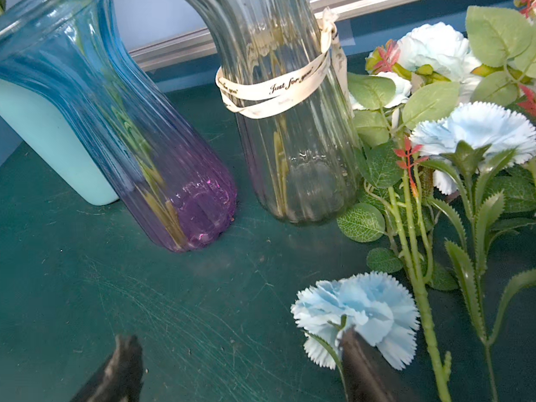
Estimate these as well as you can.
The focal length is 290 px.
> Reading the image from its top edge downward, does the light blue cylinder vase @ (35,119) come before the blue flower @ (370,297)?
Yes
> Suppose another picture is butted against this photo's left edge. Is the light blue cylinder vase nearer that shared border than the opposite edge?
Yes
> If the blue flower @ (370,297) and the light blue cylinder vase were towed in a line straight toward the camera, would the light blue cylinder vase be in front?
No
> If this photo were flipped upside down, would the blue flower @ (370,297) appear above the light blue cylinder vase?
Yes
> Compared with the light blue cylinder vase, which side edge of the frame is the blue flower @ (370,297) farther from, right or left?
Left
